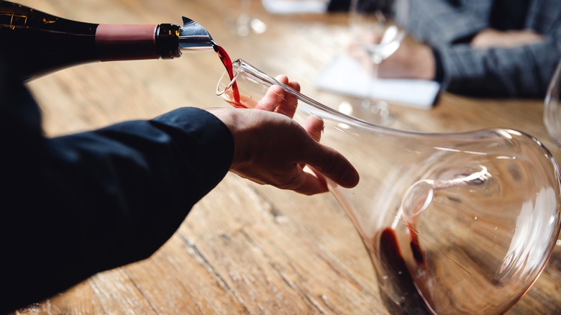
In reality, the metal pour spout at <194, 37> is 29 mm wide.
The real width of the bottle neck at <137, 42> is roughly 34 mm.
